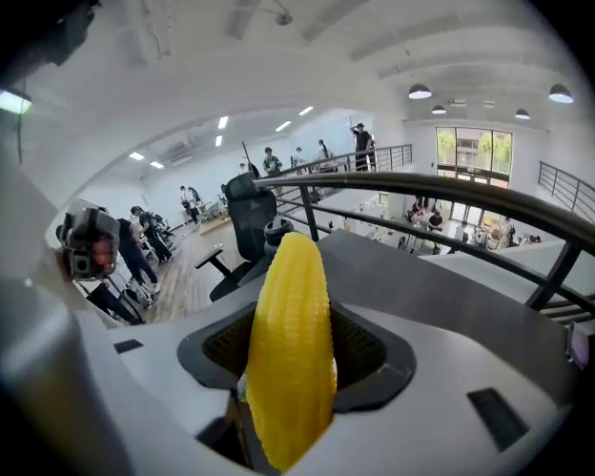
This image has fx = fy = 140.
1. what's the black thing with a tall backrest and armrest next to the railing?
an office chair
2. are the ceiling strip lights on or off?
on
3. For this image, determine the depth of the yellow corn cob @ (292, 348).
6.9cm.
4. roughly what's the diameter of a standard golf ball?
about 43 mm
5. For the log: distance between the point at (372, 180) and the yellow corn cob @ (292, 348)?
63.0cm.
6. Estimate the distance that separates the point at (178, 286) and the point at (255, 209).
245.7cm.
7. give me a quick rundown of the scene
Wide fisheye view from an upper level of a bright, white-walled indoor space, with a bright yellow item held close to the camera. People are standing around equipment on the wooden floor to the left, and a dark metal railing runs along the edge. Past the railing there's a lower floor with more people and tall windows.
